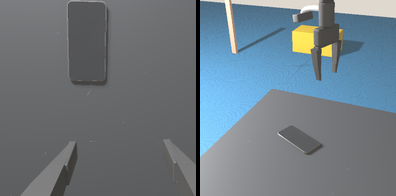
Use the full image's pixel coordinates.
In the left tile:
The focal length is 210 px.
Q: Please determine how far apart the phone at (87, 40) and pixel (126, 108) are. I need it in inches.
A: 6.5 in
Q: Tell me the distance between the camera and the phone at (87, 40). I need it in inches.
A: 15.4 in
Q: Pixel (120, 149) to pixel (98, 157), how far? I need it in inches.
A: 2.2 in
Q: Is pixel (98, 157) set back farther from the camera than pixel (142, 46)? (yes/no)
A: yes
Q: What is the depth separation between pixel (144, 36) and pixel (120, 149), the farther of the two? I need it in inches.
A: 3.5 in
